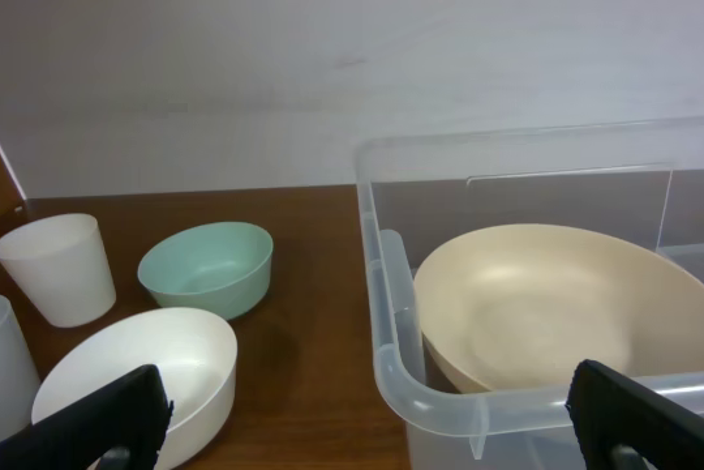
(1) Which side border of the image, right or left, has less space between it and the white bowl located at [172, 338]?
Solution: left
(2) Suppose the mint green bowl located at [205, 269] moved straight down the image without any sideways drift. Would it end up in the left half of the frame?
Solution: yes
